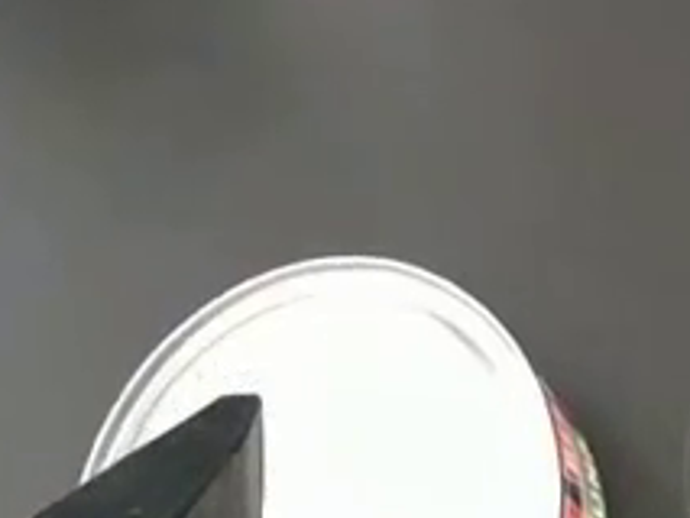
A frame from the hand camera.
Order pixel (x=56, y=134) and pixel (x=92, y=357) by distance to the camera: which is closest? pixel (x=92, y=357)
i need the depth for pixel (x=400, y=403)
In cm, please. No need to be exact. Leave out the unit. 16
Is pixel (x=594, y=92) in front of pixel (x=319, y=377), as seen from the camera? No
